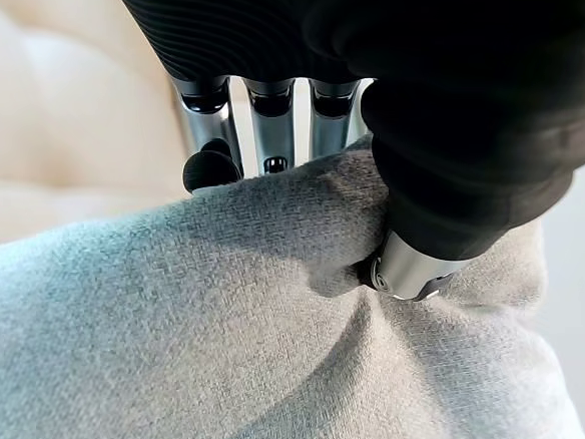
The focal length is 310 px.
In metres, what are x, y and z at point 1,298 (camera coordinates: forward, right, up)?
(0.077, -0.072, -0.019)

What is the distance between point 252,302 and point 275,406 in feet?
0.11

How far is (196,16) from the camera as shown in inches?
2.85

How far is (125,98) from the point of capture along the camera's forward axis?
44.5 cm

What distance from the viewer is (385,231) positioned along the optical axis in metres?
0.08

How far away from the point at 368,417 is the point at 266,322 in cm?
4.5

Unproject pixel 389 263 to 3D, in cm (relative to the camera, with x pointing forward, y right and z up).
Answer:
(7.8, 2.5, -1.1)

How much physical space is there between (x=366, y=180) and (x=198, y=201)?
1.62 inches

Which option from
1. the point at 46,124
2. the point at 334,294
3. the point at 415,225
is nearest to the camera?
the point at 415,225

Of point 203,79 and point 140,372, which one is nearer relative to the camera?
point 140,372

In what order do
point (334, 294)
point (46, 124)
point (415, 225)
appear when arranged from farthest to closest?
point (46, 124) → point (334, 294) → point (415, 225)

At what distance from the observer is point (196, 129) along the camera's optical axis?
137 millimetres

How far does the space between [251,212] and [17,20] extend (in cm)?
41.9

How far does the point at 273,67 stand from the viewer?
8.8cm

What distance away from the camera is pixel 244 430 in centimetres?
8.4

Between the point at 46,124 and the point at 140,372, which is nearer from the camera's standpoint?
the point at 140,372

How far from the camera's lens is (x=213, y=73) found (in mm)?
97

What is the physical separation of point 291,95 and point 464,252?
100 mm

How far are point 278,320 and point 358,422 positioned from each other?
4.1 cm

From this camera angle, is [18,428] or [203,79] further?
[203,79]

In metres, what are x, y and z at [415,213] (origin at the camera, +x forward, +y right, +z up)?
(0.066, 0.026, 0.001)

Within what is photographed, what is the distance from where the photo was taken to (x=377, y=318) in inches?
3.89

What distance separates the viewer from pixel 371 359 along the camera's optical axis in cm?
9.4
